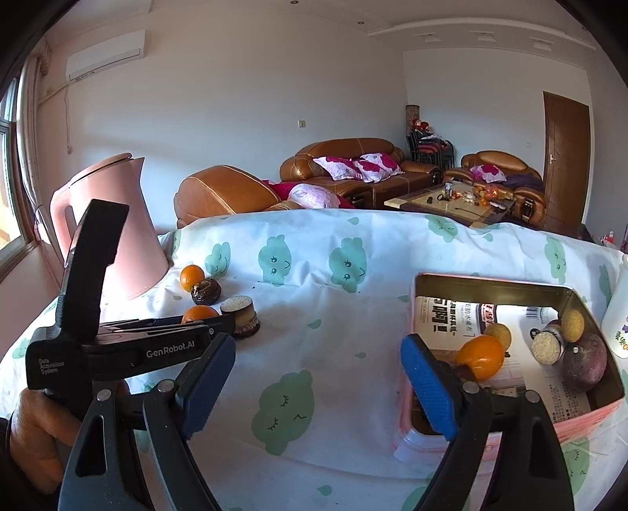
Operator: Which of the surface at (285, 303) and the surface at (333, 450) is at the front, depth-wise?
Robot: the surface at (333, 450)
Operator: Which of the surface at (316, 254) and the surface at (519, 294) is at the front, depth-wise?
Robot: the surface at (519, 294)
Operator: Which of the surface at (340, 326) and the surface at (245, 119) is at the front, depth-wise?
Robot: the surface at (340, 326)
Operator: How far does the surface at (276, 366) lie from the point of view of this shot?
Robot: 18.8 cm
